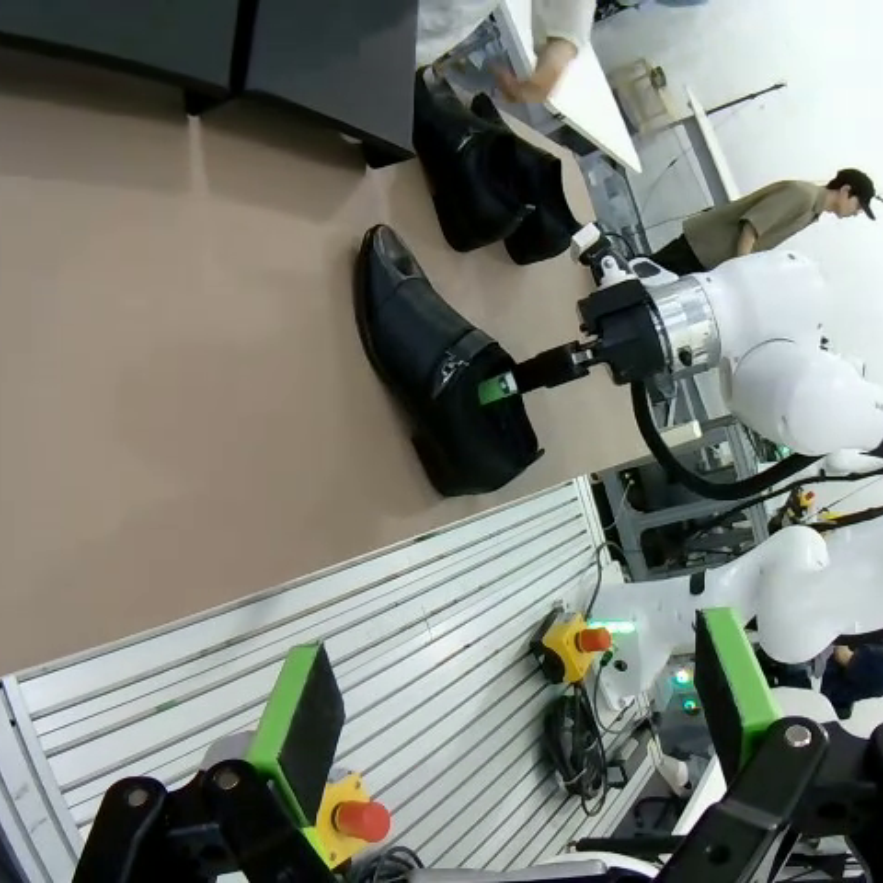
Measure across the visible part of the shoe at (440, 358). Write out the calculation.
Real span ≈ 26.9 cm
Edges: (373, 227), (504, 484)
Span in pixels = √((504 − 373)² + (484 − 227)²) = 288 px
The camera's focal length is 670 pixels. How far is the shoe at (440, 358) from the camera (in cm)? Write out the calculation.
Depth = focal length × real span ÷ span in pixels = 670 × 26.9 ÷ 288 = 62.6 cm
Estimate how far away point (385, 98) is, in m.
0.568
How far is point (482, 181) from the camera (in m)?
0.712
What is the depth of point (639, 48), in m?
4.194
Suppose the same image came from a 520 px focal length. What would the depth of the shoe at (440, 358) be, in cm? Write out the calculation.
Depth = focal length × real span ÷ span in pixels = 520 × 26.9 ÷ 288 = 48.6 cm
